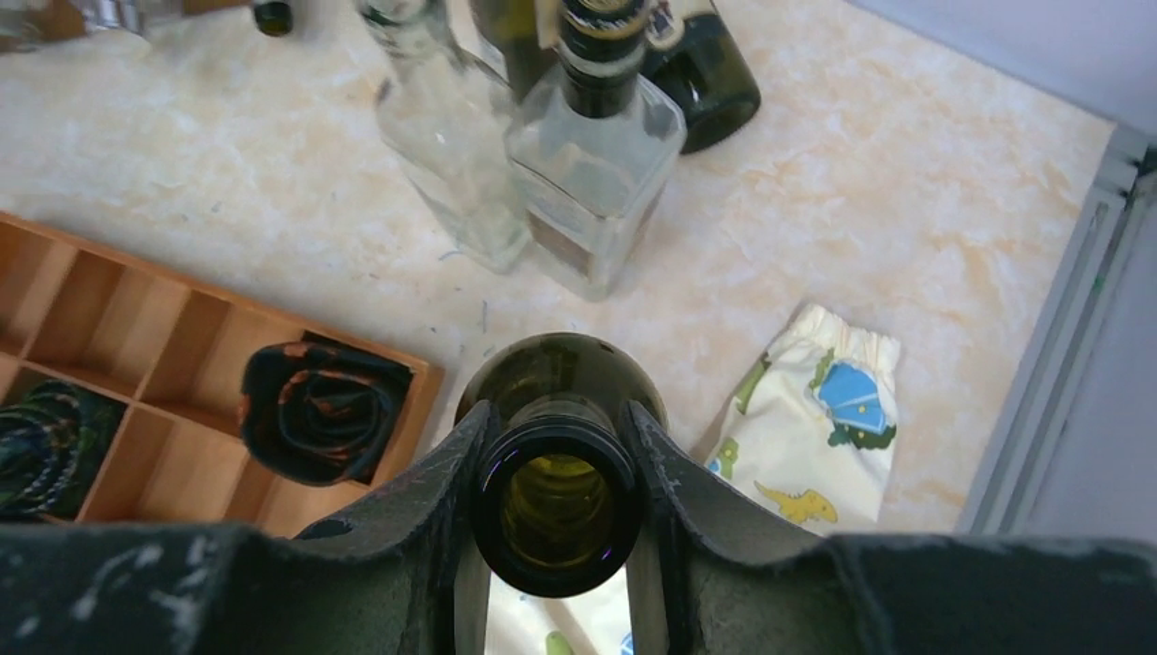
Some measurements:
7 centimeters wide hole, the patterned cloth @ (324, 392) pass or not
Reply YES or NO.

NO

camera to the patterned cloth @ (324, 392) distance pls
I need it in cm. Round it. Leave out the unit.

38

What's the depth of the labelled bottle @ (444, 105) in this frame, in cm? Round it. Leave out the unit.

25

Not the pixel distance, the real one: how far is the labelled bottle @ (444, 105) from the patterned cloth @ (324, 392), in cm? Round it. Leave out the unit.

21

